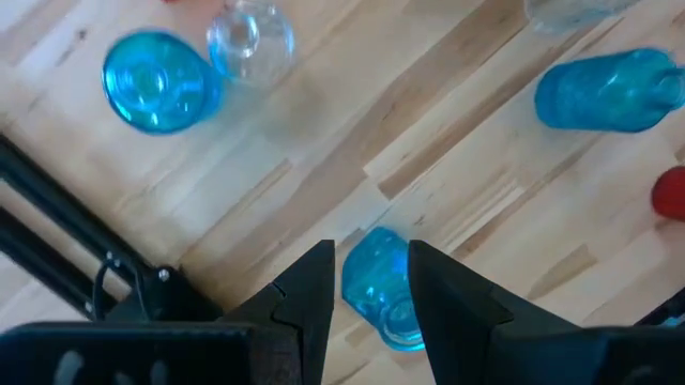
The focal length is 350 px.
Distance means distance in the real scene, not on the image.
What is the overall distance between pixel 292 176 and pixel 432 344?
26.9cm

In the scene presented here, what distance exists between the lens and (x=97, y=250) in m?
0.319

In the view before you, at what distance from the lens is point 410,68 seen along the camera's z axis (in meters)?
0.323

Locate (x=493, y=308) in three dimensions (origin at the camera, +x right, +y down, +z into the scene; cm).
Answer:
(2.8, 2.1, 6.4)

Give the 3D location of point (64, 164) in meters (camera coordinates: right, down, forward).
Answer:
(-0.259, -0.029, 0.317)

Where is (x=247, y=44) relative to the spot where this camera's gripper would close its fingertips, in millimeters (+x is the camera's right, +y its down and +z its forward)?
(-79, -127, 136)

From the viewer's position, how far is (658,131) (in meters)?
0.357

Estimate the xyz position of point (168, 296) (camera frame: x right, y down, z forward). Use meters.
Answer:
(-0.166, 0.095, 0.324)

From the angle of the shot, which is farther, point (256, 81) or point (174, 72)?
point (256, 81)

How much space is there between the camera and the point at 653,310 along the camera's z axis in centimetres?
40.8

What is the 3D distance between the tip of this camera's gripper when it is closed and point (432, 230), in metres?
0.266

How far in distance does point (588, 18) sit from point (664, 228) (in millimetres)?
264

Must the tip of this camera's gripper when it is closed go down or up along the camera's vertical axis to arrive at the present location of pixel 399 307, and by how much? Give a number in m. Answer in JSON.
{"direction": "down", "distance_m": 0.060}

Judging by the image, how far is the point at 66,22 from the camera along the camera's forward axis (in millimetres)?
290

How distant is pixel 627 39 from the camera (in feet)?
1.091

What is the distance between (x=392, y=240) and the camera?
310 mm

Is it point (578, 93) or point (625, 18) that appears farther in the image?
point (625, 18)

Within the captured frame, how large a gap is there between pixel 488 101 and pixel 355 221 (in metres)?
0.176

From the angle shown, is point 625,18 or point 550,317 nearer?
point 550,317

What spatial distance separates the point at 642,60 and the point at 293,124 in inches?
10.89

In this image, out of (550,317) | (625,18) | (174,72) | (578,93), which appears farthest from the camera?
(625,18)

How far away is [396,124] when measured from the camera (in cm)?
33.4

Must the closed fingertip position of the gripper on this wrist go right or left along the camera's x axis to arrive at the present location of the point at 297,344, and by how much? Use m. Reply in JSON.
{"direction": "left", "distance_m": 0.018}

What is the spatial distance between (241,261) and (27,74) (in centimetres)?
24.8

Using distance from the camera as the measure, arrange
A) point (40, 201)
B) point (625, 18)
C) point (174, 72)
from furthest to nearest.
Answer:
point (625, 18), point (40, 201), point (174, 72)

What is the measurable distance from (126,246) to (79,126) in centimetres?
11.8

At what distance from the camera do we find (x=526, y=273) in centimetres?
38.3
